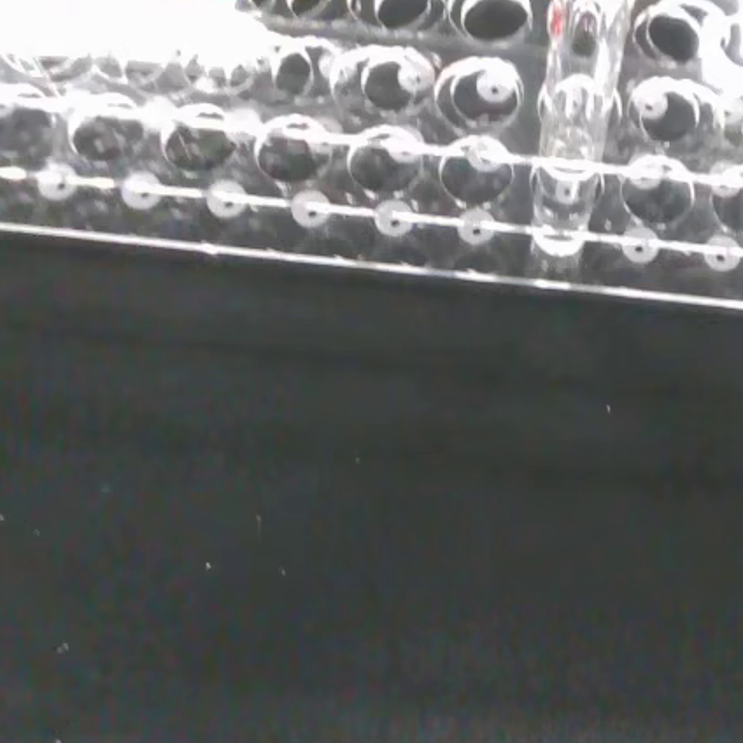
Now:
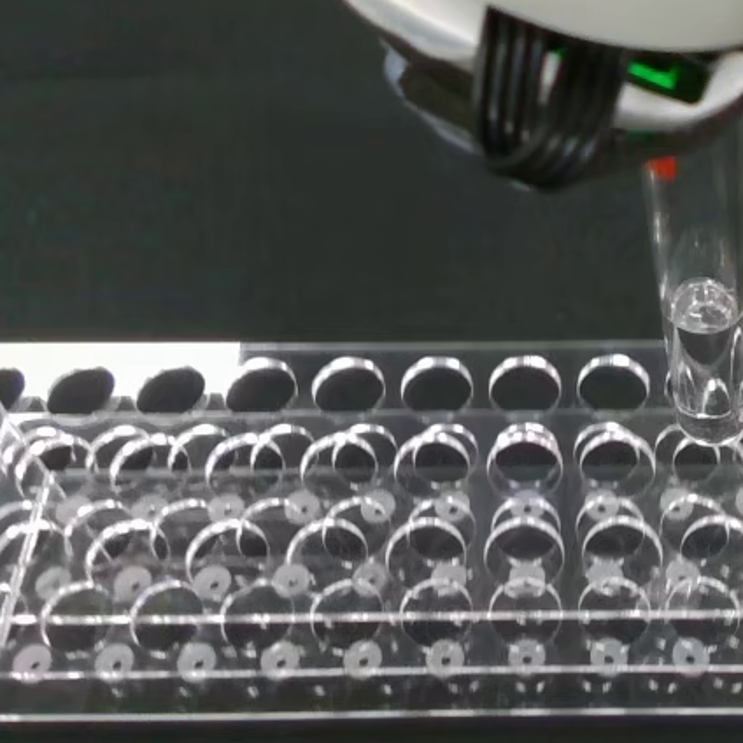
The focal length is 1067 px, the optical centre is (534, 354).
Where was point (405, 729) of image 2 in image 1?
[350, 276]
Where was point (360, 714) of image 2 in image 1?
[306, 256]
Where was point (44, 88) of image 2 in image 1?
out of view
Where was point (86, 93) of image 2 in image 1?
out of view
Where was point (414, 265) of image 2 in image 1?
out of view
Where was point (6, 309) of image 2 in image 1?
out of view
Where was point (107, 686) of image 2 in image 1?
[52, 197]
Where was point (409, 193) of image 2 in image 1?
out of view
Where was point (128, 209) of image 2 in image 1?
out of view
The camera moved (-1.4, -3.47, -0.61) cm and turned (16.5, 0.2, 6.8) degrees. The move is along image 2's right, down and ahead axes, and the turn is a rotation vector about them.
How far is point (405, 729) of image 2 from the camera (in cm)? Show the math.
Match in image 1: (350, 276)
Lens distortion: small
Corrected for the turn = (350, 276) rotated by (-16.5, -0.2, -6.8) degrees = (352, 610)
Parallax in y = 610 − 729 = -119 px
Pixels from centre = 610 − 354 = 256 px
Depth = (focal length × move down − pixels from centre × move ahead) ÷ parallax = (1067 × (-3.47) − 256 × (-0.61)) ÷ (-119) = (-3702.49 − (-156.16)) ÷ (-119) = -3546.33 ÷ (-119) = 29.8 cm
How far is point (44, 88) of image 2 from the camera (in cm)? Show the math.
Match in image 1: out of view, so can't triangulate
Estimated depth ≈ 46.6 cm
